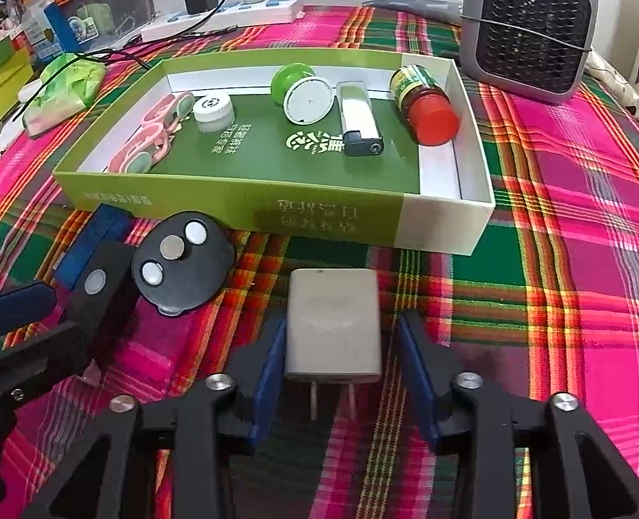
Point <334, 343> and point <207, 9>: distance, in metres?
About 0.497 m apart.
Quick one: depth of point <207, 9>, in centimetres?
Point <207, 9> sits about 36.2 cm away.
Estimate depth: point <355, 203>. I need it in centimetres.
12.8 cm, roughly.
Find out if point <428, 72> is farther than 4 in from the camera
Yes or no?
yes
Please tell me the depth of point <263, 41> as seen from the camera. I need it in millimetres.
It's 312 mm away.
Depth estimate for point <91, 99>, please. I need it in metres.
It's 0.269 m away.
